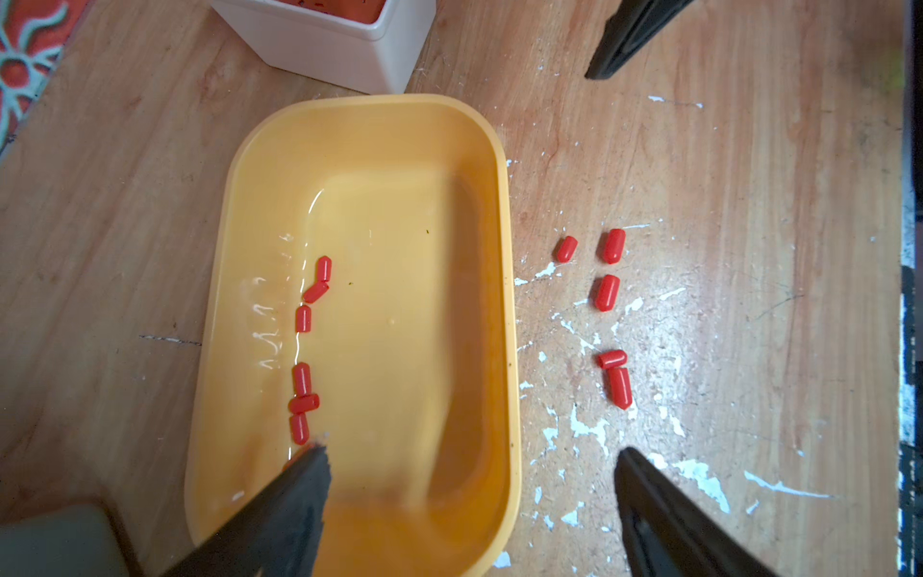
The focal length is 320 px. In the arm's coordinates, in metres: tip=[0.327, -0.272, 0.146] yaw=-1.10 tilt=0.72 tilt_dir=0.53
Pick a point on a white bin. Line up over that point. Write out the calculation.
White bin: pixel (360, 56)
Going straight down, the gripper lands at: (476, 409)
Gap right in the picture ≈ -0.078 m
Gap up in the picture ≈ 0.227 m
Picture right, in the arm's axes = (cos(yaw), sin(yaw)) = (cos(-1.10), sin(-1.10)) = (0.454, -0.891)
Picture up, in the arm's axes = (-sin(yaw), cos(yaw)) = (0.891, 0.454)
Move = gap right × picture right + gap up × picture up = -0.078 × (0.454, -0.891) + 0.227 × (0.891, 0.454) = (0.167, 0.173) m
Target = tip + move = (0.327, -0.272) + (0.167, 0.173) = (0.494, -0.099) m
Distance to move = √(0.167² + 0.173²) = 0.240 m
Lined up before moving (within 0.02 m)? 0.240 ≥ 0.02, so no
